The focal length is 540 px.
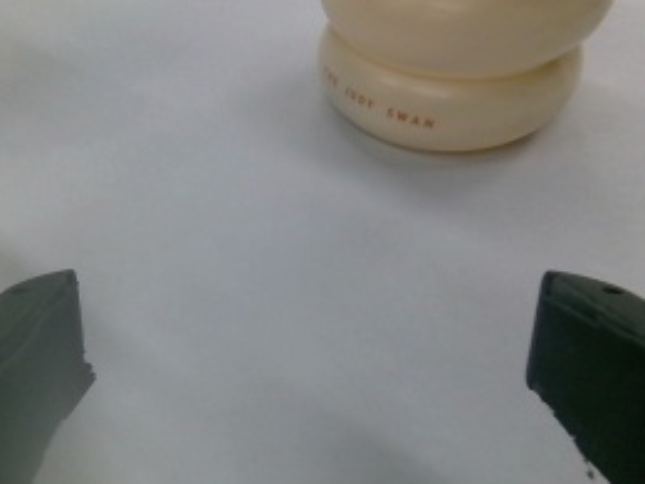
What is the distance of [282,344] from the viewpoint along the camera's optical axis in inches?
6.42

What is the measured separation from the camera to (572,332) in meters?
0.089

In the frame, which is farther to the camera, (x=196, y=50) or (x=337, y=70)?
(x=196, y=50)

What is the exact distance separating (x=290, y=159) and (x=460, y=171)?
0.066 meters

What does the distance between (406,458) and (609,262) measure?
97 mm

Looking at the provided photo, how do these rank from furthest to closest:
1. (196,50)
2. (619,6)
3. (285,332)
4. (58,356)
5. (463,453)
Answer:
(619,6) > (196,50) > (285,332) > (463,453) > (58,356)

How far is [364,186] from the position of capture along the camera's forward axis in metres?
0.208

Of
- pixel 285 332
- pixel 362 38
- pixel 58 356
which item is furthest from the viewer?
pixel 362 38

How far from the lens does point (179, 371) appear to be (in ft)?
0.512

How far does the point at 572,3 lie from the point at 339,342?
5.03 inches

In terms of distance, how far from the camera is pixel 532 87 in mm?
202

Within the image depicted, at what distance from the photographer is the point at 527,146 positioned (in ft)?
0.731

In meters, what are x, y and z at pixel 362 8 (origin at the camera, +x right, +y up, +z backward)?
(0.013, 0.079, -0.188)

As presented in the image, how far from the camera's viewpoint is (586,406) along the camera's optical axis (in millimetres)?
87

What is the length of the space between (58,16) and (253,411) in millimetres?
270

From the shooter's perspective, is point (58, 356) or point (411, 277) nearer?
point (58, 356)

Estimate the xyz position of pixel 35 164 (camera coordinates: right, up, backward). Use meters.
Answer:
(-0.122, 0.033, -0.216)

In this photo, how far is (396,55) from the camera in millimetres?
190

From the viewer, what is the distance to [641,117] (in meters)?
0.235

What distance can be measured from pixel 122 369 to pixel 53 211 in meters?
0.080

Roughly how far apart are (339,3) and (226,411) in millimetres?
145

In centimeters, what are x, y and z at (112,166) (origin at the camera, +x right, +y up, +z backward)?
(-8.8, 3.1, -21.5)

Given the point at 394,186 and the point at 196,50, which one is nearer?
the point at 394,186
